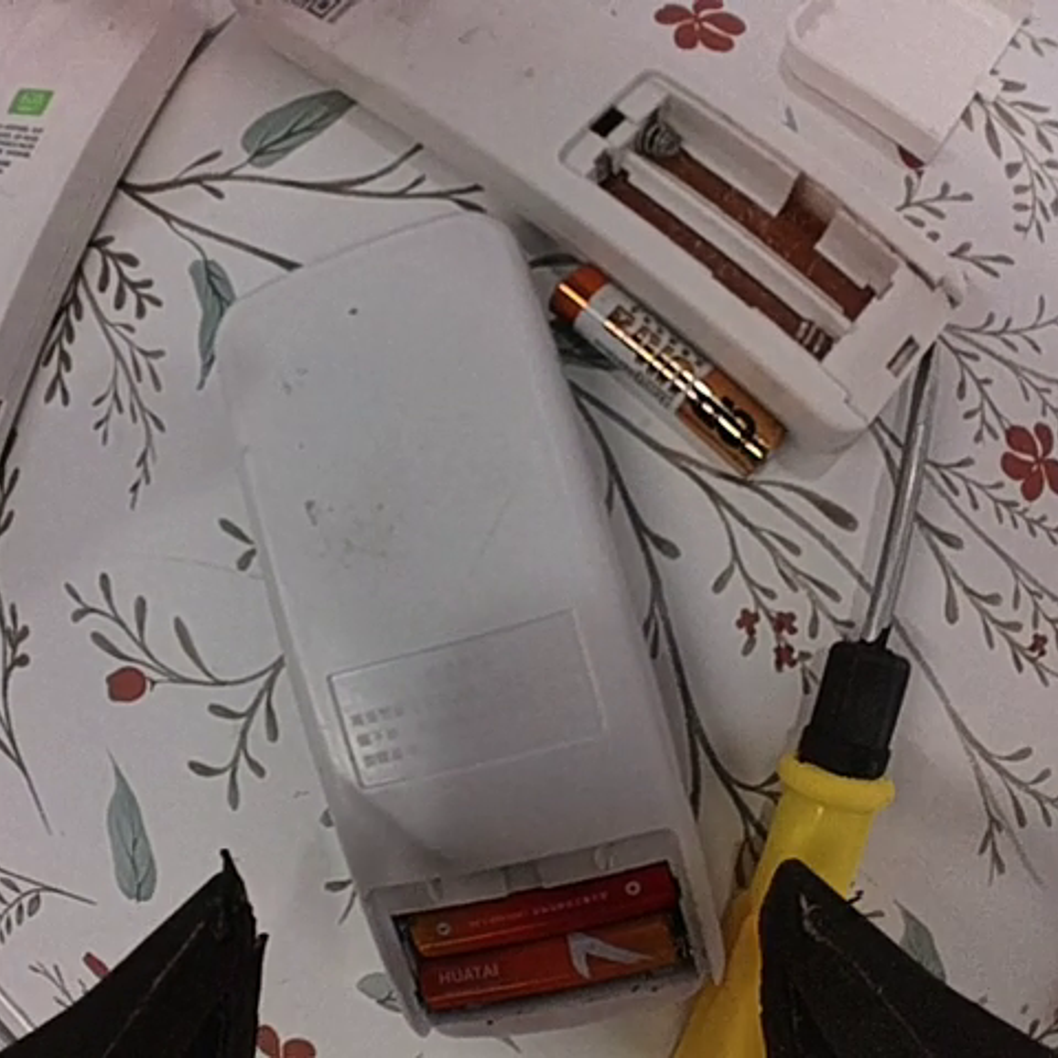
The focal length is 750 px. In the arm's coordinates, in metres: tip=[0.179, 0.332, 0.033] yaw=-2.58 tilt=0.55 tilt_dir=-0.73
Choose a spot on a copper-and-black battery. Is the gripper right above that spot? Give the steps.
Copper-and-black battery: at (657, 371)
Spot straight below the gripper: (519, 879)
Offset right in the image: about 0.022 m
Offset up in the image: about 0.077 m
Image right, in the arm's axes = (cos(yaw), sin(yaw)) = (cos(-2.58), sin(-2.58)) = (-0.846, -0.533)
Image up, in the arm's axes = (-sin(yaw), cos(yaw)) = (0.533, -0.846)
Move = offset right * image right + offset up * image up = 0.022 * (-0.846, -0.533) + 0.077 * (0.533, -0.846) = (0.022, -0.077) m
Target = tip + move = (0.179, 0.332) + (0.022, -0.077) = (0.201, 0.255) m
Length of the move = sqrt(0.022^2 + (-0.077)^2) = 0.080 m
Lined up (within 0.02 m)? 0.080 >= 0.02, so no
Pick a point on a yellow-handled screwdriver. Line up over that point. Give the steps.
Yellow-handled screwdriver: at (823, 849)
Spot straight below the gripper: (519, 879)
Offset right in the image: about 0.046 m
Offset up in the image: about 0.004 m
Image right, in the arm's axes = (cos(yaw), sin(yaw)) = (cos(-2.58), sin(-2.58)) = (-0.846, -0.533)
Image up, in the arm's axes = (-sin(yaw), cos(yaw)) = (0.533, -0.846)
Move = offset right * image right + offset up * image up = 0.046 * (-0.846, -0.533) + 0.004 * (0.533, -0.846) = (-0.037, -0.028) m
Target = tip + move = (0.179, 0.332) + (-0.037, -0.028) = (0.142, 0.304) m
Length of the move = sqrt((-0.037)^2 + (-0.028)^2) = 0.046 m
Lined up before moving (within 0.02 m)? 0.046 >= 0.02, so no
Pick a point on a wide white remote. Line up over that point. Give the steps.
Wide white remote: at (428, 596)
Spot straight below the gripper: (519, 879)
Offset right in the image: about -0.011 m
Offset up in the image: about 0.044 m
Image right, in the arm's axes = (cos(yaw), sin(yaw)) = (cos(-2.58), sin(-2.58)) = (-0.846, -0.533)
Image up, in the arm's axes = (-sin(yaw), cos(yaw)) = (0.533, -0.846)
Move = offset right * image right + offset up * image up = -0.011 * (-0.846, -0.533) + 0.044 * (0.533, -0.846) = (0.033, -0.031) m
Target = tip + move = (0.179, 0.332) + (0.033, -0.031) = (0.212, 0.301) m
Length of the move = sqrt(0.033^2 + (-0.031)^2) = 0.045 m
Lined up before moving (within 0.02 m)? 0.045 >= 0.02, so no
